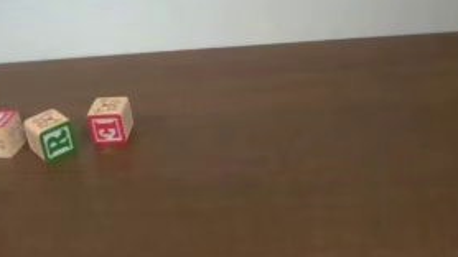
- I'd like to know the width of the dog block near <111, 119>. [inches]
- ~1.4 inches.
